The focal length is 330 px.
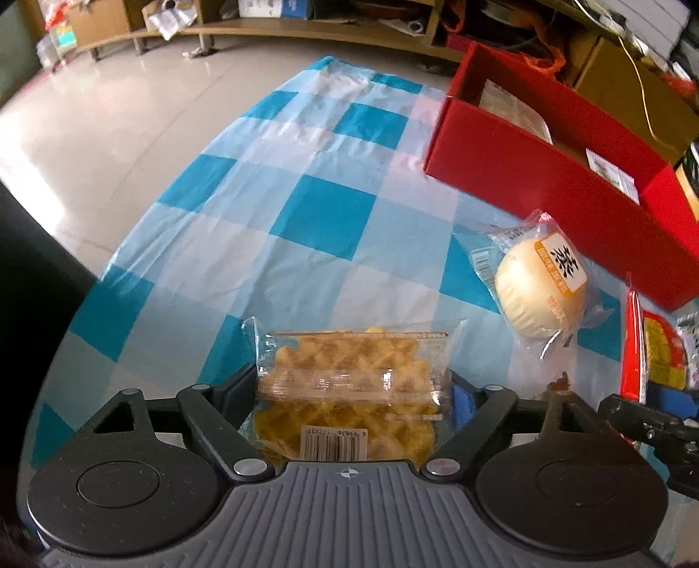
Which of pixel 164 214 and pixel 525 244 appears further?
pixel 164 214

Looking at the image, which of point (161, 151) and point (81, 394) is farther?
point (161, 151)

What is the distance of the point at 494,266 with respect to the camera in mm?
192

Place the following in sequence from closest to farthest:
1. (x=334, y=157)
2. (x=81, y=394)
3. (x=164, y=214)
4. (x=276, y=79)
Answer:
(x=81, y=394), (x=164, y=214), (x=334, y=157), (x=276, y=79)

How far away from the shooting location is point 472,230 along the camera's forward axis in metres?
0.214

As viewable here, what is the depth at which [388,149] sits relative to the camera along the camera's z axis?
0.792ft

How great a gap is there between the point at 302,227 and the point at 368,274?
53 mm

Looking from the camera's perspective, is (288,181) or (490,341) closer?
(490,341)

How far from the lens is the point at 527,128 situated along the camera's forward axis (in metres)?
0.218

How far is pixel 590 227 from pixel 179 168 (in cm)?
70.0

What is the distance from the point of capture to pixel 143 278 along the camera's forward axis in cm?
18.2

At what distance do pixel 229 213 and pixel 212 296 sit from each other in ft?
0.200

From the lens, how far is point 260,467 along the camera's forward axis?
0.060m

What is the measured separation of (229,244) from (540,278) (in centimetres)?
18.6

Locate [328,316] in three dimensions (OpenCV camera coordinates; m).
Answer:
(-0.011, 0.012, 0.181)

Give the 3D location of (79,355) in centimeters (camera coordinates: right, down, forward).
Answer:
(-17.6, 4.0, 15.8)

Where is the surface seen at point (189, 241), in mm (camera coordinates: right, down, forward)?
(-104, -35, 194)

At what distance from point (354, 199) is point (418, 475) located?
0.614ft

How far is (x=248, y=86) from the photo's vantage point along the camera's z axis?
0.711 m

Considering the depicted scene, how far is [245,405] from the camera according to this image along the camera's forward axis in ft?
0.366

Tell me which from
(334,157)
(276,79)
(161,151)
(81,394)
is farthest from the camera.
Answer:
(276,79)

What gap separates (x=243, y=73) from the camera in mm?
740

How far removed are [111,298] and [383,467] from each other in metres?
0.202
